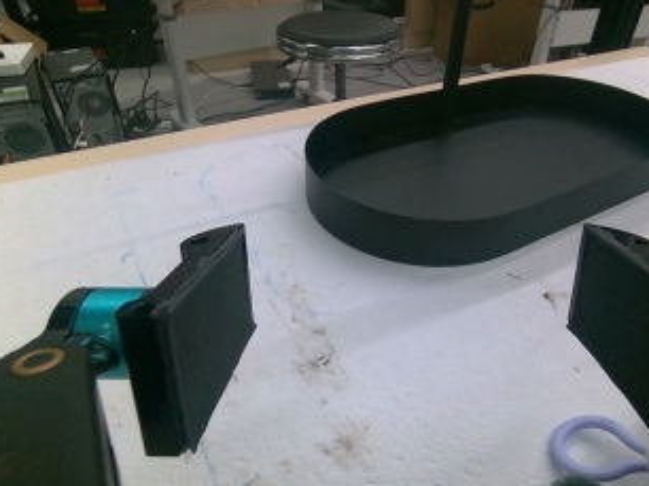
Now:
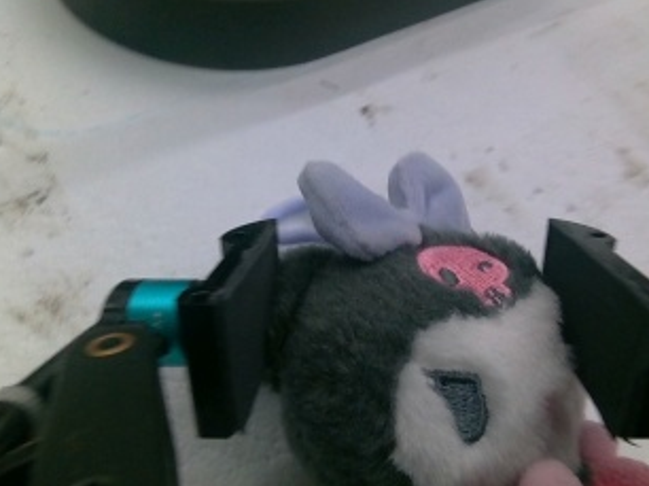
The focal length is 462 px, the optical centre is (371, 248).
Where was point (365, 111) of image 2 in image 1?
[547, 296]
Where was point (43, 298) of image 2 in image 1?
[339, 437]
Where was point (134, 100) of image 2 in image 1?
[375, 289]
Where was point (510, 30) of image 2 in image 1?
out of view
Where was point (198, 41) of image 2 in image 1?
[420, 247]
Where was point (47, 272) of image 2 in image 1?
[338, 417]
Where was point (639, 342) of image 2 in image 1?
on the gripper
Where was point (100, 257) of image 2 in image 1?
[372, 408]
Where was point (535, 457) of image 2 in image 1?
out of view
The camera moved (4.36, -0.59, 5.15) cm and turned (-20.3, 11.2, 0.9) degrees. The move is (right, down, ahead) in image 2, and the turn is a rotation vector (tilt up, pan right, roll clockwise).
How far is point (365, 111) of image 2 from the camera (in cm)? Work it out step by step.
Same point in image 1: (547, 296)
Lens distortion: small
Without the rotation = (547, 296) rotated by (20.3, -11.2, -0.9) degrees = (451, 129)
Shift in x = 451 − 365 = 86 px
Pixels from centre = 451 − 371 = 80 px
Depth = (focal length × move right − pixels from centre × move ahead) / shift = (462 × 4.36 − 80 × 5.15) / 86 = (2014.32 − 412) / 86 = 1602.32 / 86 = 18.6 cm
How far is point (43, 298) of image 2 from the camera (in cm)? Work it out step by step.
Same point in image 1: (339, 437)
Lens distortion: small
Without the rotation = (339, 437) rotated by (20.3, -11.2, -0.9) degrees = (253, 267)
Shift in x = 253 − 43 = 210 px
Pixels from centre = 253 − 371 = -118 px
Depth = (focal length × move right − pixels from centre × move ahead) / shift = (462 × 4.36 − (-118) × 5.15) / 210 = (2014.32 − (-607.7)) / 210 = 2622.02 / 210 = 12.5 cm
